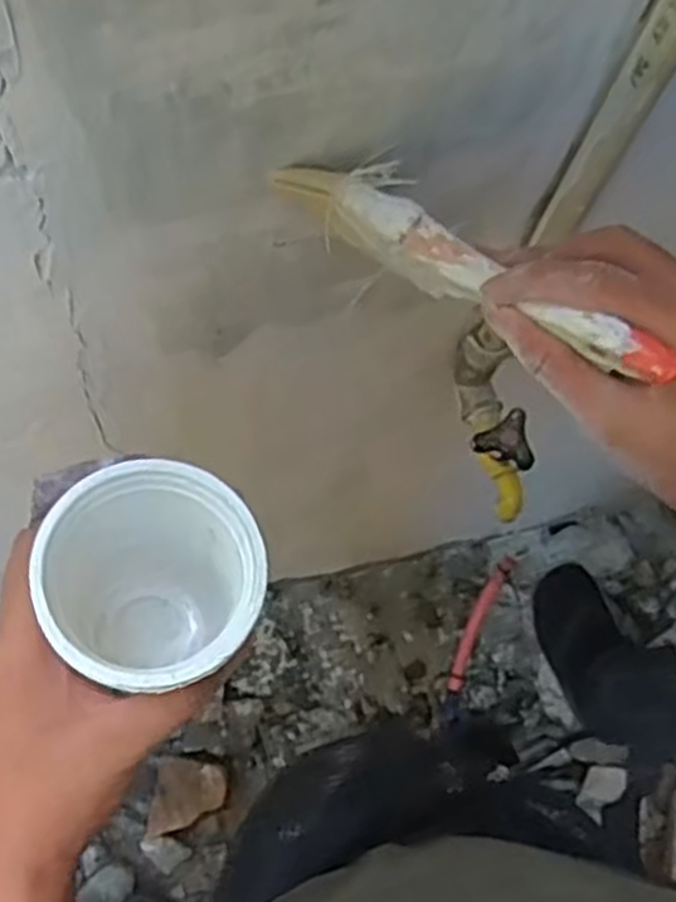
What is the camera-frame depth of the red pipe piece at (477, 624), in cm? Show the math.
Opposite edges: (506, 556), (449, 691)
True size across the line of sight ~ 21.3 cm
Apparent size = sqrt((506 - 449)**2 + (691 - 556)**2) = 147 px
Focal length ~ 940 px
Depth = focal length * true size / apparent size = 940 * 21.3 / 147 = 136.2 cm
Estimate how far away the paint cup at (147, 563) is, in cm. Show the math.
Opposite edges: (28, 575), (268, 575)
True size across the line of sight ~ 10.8 cm
Apparent size = 268 - 28 = 240 px
Depth = focal length * true size / apparent size = 940 * 10.8 / 240 = 42.3 cm
